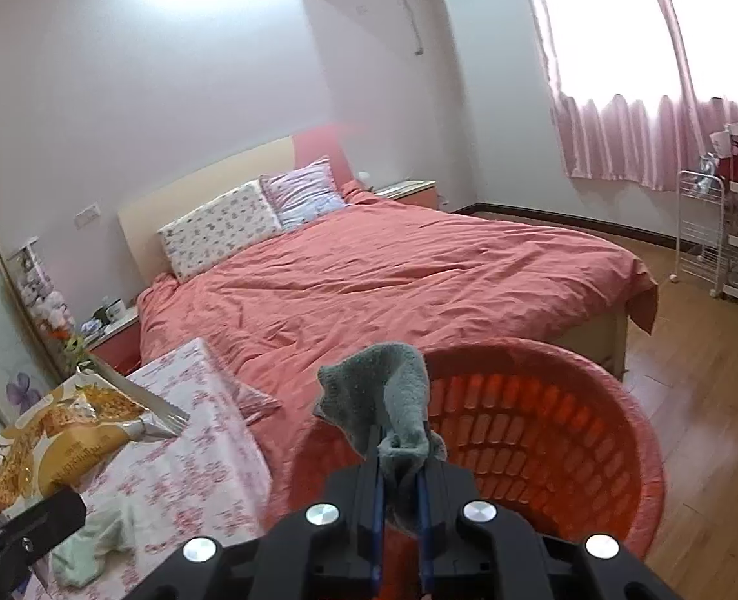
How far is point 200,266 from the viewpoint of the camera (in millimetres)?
2052

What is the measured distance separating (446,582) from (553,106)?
264.5 cm

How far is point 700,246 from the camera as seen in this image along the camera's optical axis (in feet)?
5.230

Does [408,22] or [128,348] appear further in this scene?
[408,22]

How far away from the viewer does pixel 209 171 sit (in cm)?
219.3

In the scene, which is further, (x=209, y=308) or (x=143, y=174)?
(x=143, y=174)

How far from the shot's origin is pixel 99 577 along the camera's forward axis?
0.195 metres

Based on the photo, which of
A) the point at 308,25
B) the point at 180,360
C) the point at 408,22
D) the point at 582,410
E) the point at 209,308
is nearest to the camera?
the point at 582,410

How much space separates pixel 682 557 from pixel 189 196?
2.697 metres

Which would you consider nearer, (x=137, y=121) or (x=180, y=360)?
(x=180, y=360)

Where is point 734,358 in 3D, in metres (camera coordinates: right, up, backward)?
(1.333, -0.170, -0.981)

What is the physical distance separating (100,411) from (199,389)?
0.878 ft

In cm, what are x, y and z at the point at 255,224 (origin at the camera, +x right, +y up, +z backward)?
(-65.1, 44.0, -218.4)

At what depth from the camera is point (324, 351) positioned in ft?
3.015

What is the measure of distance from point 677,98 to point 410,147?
75.40 inches

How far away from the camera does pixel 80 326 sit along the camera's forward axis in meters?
2.054

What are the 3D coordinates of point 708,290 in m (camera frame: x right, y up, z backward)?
(1.590, 0.100, -1.373)

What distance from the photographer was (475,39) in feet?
7.911

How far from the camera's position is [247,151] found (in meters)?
2.277

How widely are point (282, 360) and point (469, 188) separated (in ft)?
8.816

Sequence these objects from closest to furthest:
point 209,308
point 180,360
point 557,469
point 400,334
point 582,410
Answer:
1. point 582,410
2. point 557,469
3. point 180,360
4. point 400,334
5. point 209,308

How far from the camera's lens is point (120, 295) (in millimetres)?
2157

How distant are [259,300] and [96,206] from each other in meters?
1.522
